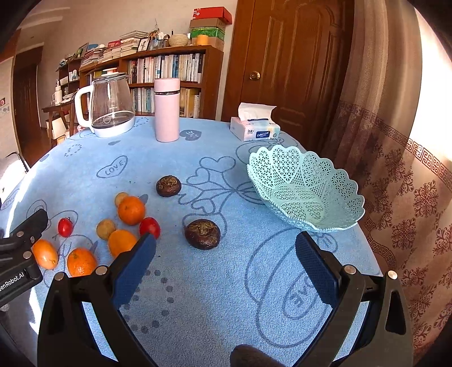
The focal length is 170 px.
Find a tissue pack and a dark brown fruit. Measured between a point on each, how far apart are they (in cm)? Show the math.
Tissue pack: pixel (248, 130), depth ≈ 45.3 cm
Dark brown fruit: pixel (203, 235), depth ≈ 19.4 cm
Difference across the image ≈ 22.5 cm
Depth difference = 45.3 - 19.4 = 25.9 cm
Straight-line distance = sqrt(difference across the image^2 + depth difference^2) = sqrt(22.5^2 + 25.9^2) = 34.3 cm
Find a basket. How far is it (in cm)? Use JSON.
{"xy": [176, 40], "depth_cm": 81.0}
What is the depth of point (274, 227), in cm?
24.1
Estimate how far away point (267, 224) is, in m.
0.244
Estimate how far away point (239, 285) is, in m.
0.166
